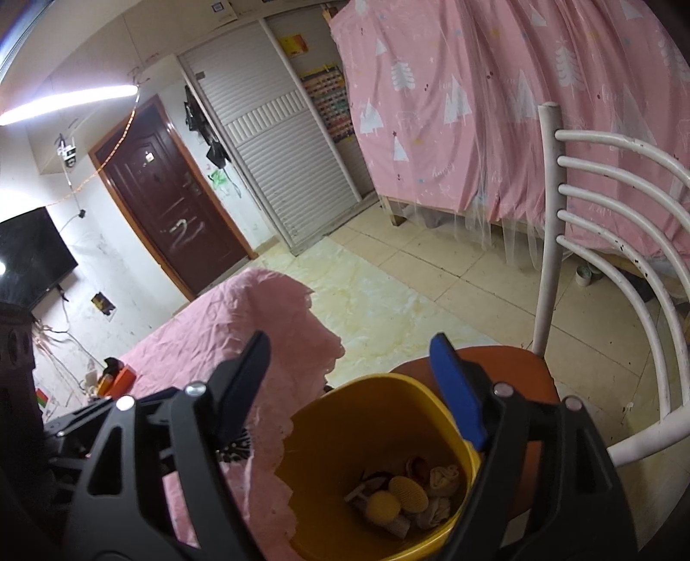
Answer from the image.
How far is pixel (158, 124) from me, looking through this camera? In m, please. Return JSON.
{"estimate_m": 1.74}
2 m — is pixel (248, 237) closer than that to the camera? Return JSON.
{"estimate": false}
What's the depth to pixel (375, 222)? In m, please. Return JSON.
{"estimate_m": 2.06}
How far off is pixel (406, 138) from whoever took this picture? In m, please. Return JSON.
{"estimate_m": 1.23}
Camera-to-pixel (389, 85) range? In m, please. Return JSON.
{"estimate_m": 1.11}
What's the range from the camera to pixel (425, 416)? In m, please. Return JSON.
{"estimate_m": 0.31}
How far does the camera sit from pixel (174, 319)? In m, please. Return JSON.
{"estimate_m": 0.40}
